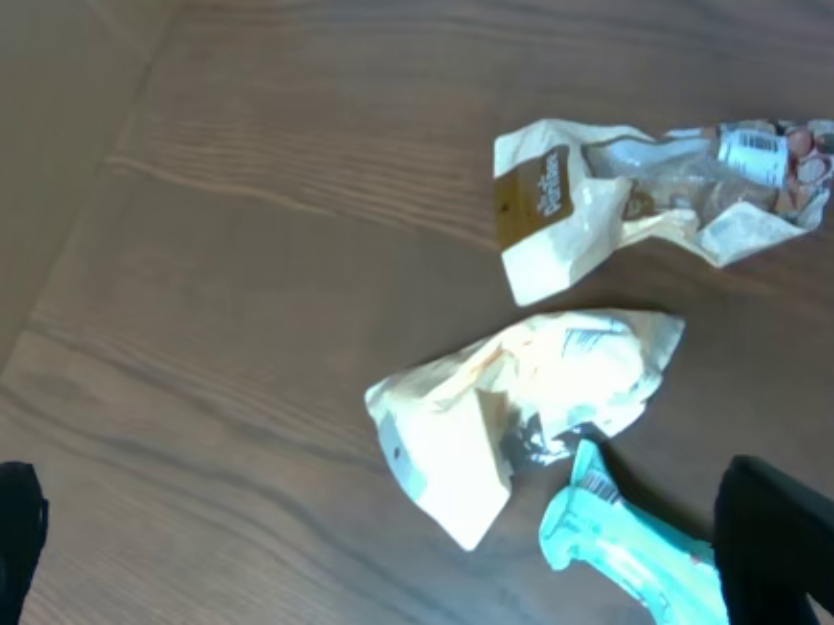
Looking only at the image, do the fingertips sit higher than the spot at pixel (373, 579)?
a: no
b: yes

b: yes

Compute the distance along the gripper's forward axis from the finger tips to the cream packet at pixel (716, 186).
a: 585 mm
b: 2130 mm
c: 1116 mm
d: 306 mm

d: 306 mm

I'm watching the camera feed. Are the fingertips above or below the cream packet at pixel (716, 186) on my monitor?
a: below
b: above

a: below

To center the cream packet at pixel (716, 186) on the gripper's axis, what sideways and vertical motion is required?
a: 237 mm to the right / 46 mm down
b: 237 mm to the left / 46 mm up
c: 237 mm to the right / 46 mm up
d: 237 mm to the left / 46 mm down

a: 237 mm to the right / 46 mm down

